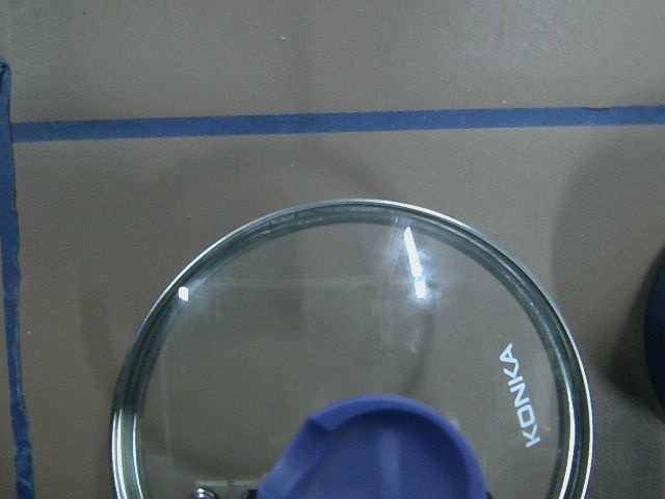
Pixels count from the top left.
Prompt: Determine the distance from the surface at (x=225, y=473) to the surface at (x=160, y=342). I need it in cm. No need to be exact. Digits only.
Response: 8

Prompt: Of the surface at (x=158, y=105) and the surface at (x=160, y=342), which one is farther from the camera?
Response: surface at (x=158, y=105)

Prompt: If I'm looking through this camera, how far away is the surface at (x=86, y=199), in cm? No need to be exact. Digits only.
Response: 25

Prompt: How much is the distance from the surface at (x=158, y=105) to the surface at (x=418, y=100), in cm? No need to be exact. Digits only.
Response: 13

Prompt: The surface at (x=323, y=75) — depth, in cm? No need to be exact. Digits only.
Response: 25

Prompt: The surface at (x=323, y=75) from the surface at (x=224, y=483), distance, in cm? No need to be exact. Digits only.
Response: 21

